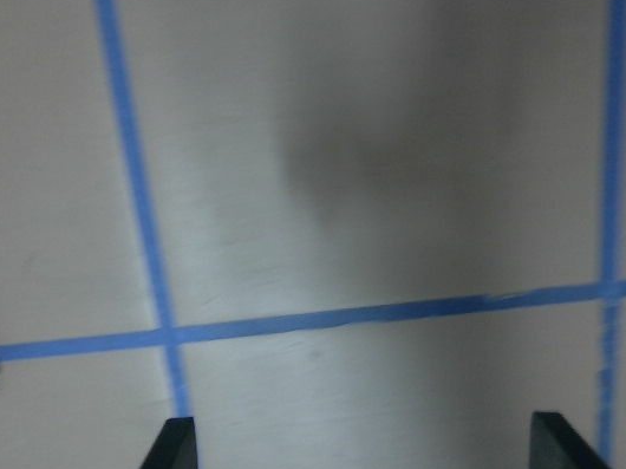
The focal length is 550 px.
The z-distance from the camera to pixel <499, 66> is 26.5 centimeters.
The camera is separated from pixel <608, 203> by 28.1 centimeters.
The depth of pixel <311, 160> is 28.1 centimeters.
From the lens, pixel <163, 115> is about 27.8 centimeters away.
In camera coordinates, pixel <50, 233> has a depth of 29.8 centimeters.
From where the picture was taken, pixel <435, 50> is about 26.4 centimeters away.
